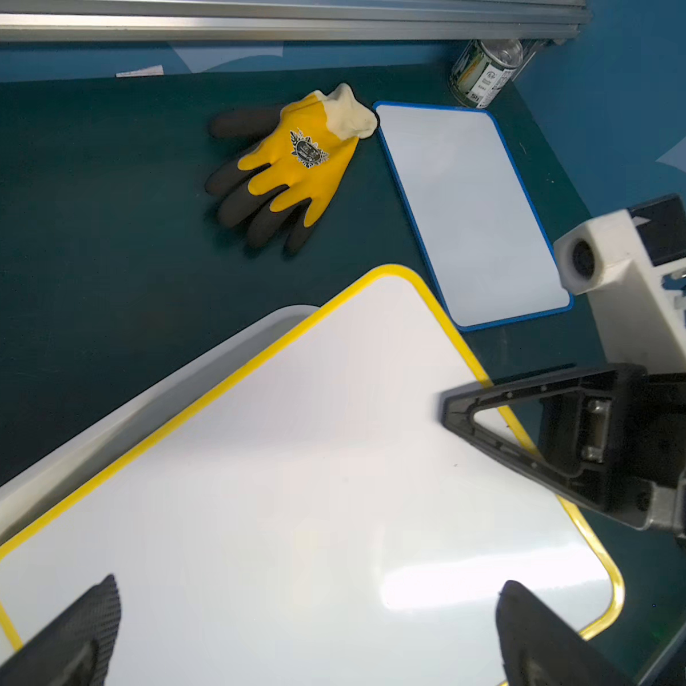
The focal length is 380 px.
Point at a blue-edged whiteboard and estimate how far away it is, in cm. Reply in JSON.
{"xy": [485, 244], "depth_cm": 46.8}
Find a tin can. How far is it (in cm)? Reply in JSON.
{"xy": [489, 63], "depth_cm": 49.5}
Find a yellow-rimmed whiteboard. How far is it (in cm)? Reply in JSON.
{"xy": [309, 537], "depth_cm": 22.2}
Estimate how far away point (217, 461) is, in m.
0.222
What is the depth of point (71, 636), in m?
0.074
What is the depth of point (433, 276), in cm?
42.6
